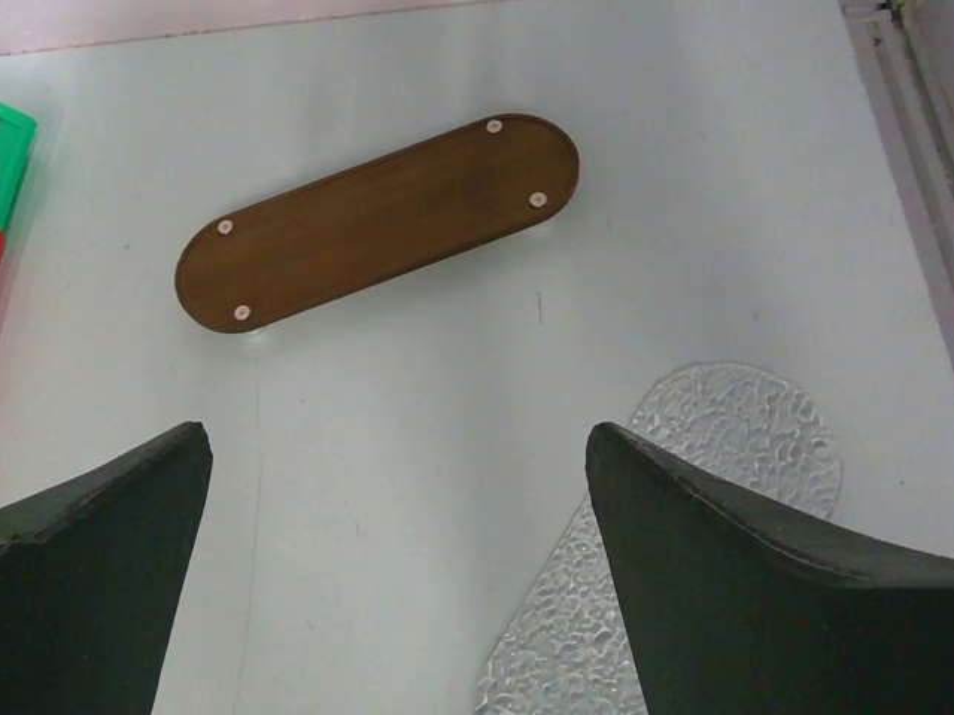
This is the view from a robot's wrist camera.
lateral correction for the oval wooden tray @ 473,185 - right by 2.1 in
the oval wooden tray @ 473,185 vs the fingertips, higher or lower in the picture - higher
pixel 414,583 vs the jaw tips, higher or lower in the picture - lower
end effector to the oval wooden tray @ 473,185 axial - 12.1 in
